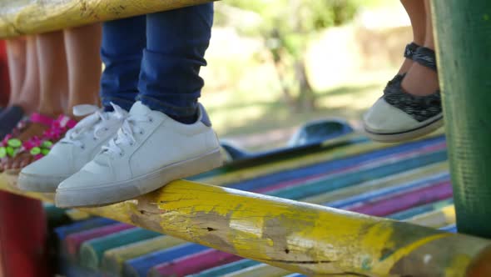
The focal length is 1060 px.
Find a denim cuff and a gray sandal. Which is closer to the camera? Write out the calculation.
Denim cuff: pixel (169, 107), depth ~ 142.2 cm
Gray sandal: pixel (405, 108), depth ~ 127.6 cm
Depths: 127.6 < 142.2
Closer: gray sandal
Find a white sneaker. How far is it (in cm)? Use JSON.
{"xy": [142, 158], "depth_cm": 138.4}
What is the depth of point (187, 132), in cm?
143.1
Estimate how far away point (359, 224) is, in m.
1.129
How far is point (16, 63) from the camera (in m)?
2.012
